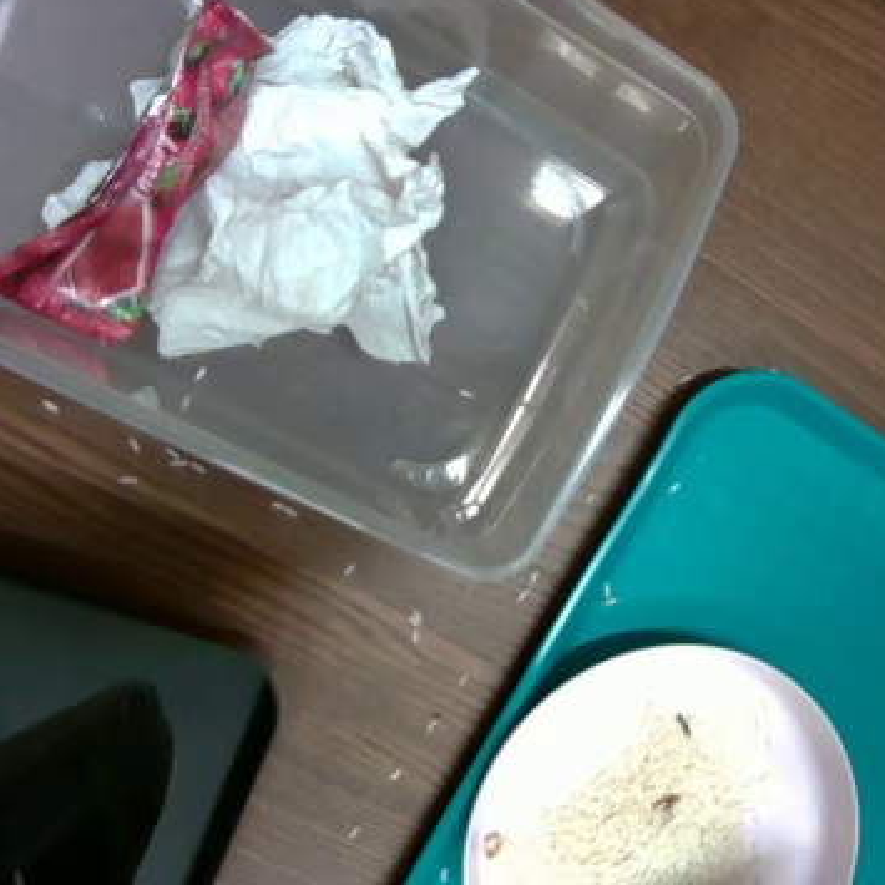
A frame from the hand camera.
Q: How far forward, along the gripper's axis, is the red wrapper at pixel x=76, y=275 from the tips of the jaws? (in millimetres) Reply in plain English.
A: Looking down the gripper's axis, the fingertips are behind the red wrapper at pixel x=76, y=275 by 217 millimetres.
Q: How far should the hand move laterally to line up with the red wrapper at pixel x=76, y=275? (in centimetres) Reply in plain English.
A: Lining my fingers up with the red wrapper at pixel x=76, y=275 takes a sideways move of 17.5 centimetres to the left.
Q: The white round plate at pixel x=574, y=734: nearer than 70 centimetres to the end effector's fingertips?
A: yes
